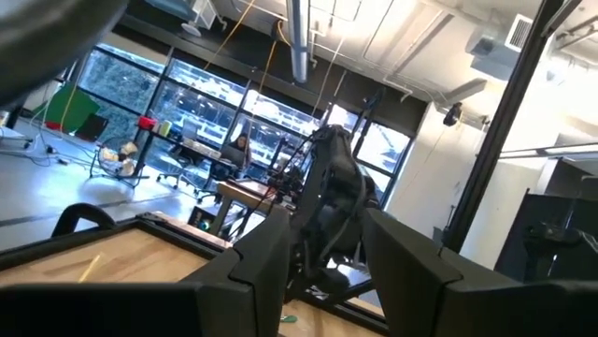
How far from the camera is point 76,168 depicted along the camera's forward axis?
13.698 feet

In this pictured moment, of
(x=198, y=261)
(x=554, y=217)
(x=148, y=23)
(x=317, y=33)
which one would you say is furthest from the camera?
(x=148, y=23)

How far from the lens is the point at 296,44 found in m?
4.15

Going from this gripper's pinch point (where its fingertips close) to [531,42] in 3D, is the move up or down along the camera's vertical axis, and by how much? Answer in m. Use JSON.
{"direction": "up", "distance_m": 0.337}

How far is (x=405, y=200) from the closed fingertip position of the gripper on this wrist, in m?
4.60

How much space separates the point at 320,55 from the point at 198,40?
2.06 metres

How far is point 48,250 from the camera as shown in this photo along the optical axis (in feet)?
1.62

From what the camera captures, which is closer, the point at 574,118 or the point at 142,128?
the point at 574,118

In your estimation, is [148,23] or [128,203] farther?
[148,23]

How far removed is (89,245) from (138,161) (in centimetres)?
455.7

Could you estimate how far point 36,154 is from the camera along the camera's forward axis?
389.6 centimetres

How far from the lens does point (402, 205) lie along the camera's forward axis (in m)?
4.43

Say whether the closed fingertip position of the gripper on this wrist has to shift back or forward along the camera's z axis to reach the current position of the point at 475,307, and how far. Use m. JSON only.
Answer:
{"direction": "back", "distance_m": 0.060}

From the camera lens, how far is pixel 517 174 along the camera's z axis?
372.0cm

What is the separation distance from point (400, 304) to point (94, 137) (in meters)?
5.57

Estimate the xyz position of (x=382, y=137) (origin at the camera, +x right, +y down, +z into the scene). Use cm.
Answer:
(131.6, -55.2, 489.4)

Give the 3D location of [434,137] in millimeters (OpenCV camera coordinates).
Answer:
(2020, -516, 4557)

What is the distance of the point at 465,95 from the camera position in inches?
165.04

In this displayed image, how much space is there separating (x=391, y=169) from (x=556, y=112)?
2143mm

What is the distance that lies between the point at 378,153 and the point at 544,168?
6.953ft

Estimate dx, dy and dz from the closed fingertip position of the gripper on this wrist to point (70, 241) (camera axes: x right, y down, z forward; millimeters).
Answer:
(-431, 108, 436)

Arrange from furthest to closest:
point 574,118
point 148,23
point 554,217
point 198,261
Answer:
point 148,23 > point 574,118 > point 554,217 > point 198,261

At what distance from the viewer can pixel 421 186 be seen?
4435 mm

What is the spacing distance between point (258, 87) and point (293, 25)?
1.42 m

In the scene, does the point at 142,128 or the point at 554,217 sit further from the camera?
the point at 142,128

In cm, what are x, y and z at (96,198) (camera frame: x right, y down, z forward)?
(-235.4, 31.7, 345.4)

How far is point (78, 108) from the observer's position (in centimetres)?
458.9
